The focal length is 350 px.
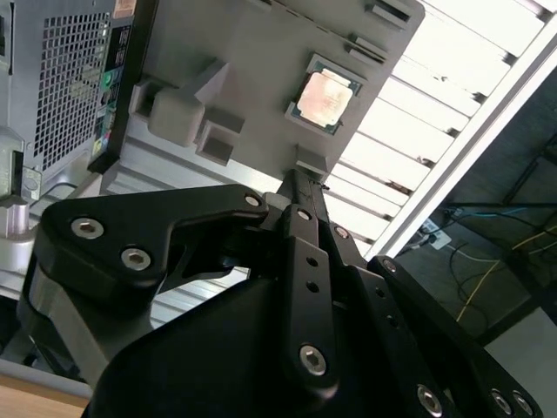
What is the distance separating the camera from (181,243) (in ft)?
0.306

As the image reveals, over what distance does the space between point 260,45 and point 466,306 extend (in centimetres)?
171.3

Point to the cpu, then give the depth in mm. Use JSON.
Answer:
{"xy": [326, 95], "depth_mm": 322}

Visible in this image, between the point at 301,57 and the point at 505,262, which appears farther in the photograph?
the point at 505,262

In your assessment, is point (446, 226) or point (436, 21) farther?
point (446, 226)

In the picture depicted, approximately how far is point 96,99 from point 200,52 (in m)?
0.102

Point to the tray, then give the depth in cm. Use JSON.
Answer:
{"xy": [253, 52], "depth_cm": 31.9}

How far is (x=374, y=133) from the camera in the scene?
0.361 meters

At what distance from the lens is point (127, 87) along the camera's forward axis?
33.0cm

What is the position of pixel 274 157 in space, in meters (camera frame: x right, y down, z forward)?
(-0.003, -0.054, 0.373)

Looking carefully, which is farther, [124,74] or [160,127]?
[124,74]

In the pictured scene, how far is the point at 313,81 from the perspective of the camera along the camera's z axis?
316 mm

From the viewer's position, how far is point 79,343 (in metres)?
0.067

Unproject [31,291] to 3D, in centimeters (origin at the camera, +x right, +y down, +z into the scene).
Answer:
(-5.6, 1.9, 7.8)

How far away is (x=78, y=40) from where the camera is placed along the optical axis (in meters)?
0.229

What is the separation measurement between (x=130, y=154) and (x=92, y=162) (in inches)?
1.97

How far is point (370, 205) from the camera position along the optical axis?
0.409m

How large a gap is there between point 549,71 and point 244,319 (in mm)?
394

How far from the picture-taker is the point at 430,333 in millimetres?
97
